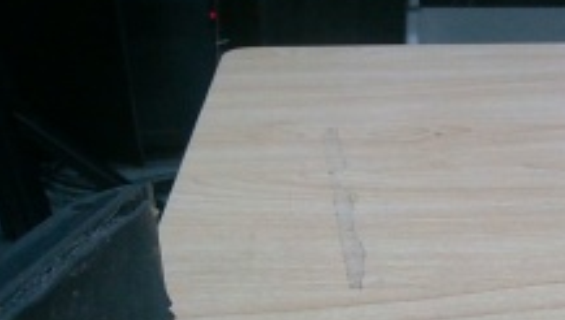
Guess how far the point at column 329, row 27 is from the lens.
1447 mm
how far is the point at column 329, row 27 from the point at column 233, row 251 in real life
1241 mm
Depth estimate for the point at column 253, row 313, please.
234 mm
